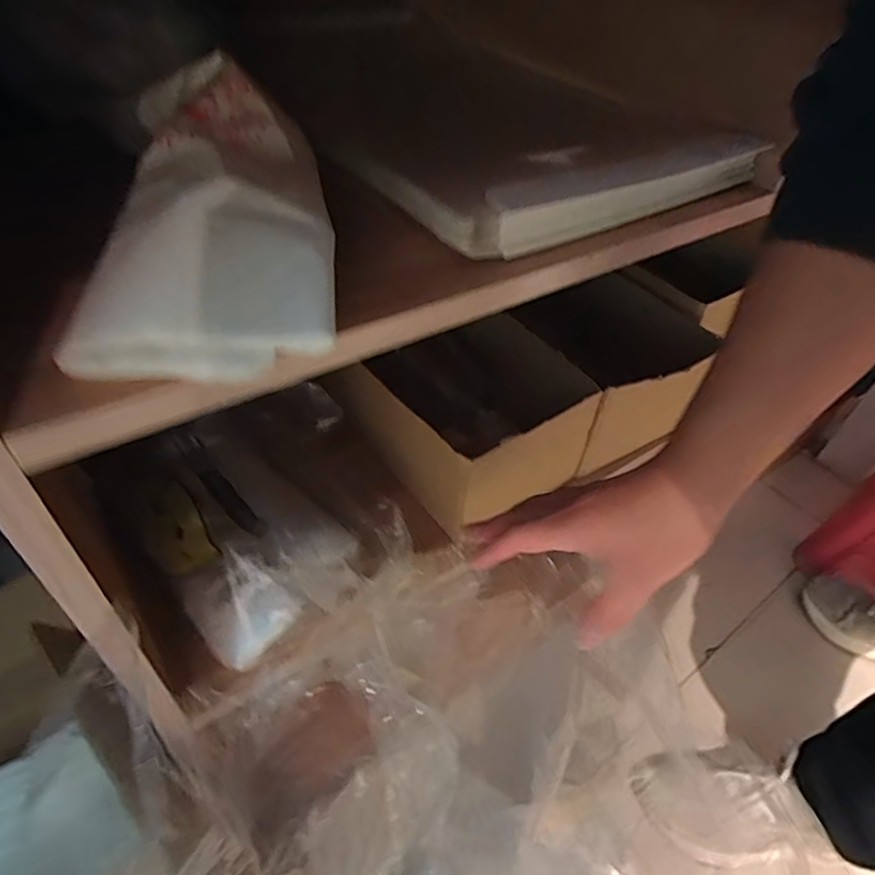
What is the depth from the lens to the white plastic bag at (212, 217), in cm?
26.3
